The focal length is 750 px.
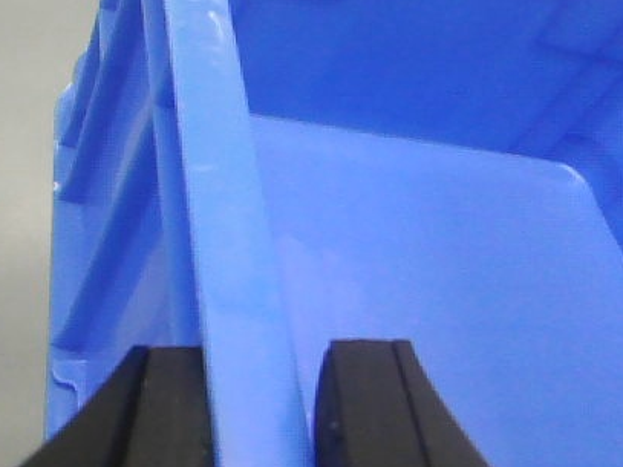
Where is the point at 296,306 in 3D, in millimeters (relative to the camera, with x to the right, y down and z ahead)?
(-7, 34, 357)

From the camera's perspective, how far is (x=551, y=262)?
0.42m

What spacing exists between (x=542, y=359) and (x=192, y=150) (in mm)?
300

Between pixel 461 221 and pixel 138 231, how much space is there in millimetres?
235

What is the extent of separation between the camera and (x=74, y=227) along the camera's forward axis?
0.34 m

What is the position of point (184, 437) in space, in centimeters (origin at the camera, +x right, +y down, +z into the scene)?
(-1.6, 2.6, 9.7)

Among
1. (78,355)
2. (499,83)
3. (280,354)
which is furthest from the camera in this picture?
(499,83)

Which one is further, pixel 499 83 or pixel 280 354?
pixel 499 83

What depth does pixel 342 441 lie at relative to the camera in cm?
9.5

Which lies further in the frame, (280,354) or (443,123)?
(443,123)

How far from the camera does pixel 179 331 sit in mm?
127

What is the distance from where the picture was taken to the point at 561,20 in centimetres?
36.5

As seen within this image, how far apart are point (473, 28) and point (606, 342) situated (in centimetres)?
17.4

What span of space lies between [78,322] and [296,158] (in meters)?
0.16

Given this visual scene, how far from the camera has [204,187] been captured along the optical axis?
0.12m

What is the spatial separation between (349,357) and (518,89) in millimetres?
326

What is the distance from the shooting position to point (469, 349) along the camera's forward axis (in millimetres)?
363

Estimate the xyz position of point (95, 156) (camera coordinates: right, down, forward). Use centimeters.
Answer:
(-8.4, -3.0, 28.8)

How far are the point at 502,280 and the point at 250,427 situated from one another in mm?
309

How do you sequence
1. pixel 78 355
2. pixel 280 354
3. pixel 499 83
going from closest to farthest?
pixel 280 354
pixel 78 355
pixel 499 83

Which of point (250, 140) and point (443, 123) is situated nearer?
point (250, 140)

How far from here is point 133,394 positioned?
10.2cm

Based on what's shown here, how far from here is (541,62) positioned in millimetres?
389
